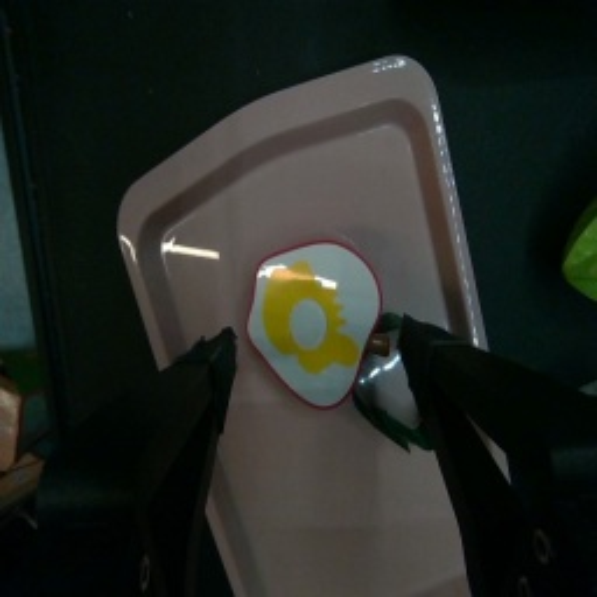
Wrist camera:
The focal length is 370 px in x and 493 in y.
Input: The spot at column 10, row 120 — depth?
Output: ~0.180 m
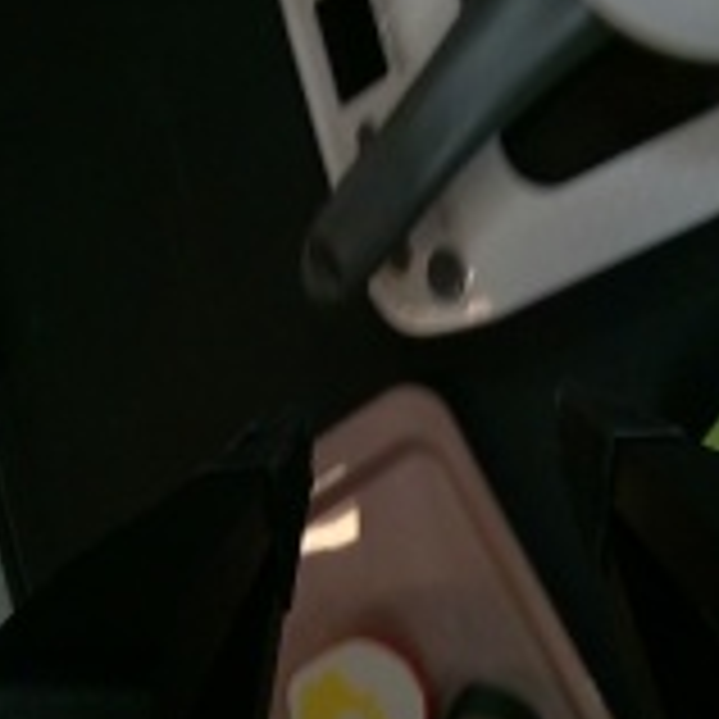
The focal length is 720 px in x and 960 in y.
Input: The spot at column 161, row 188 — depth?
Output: ~0.287 m
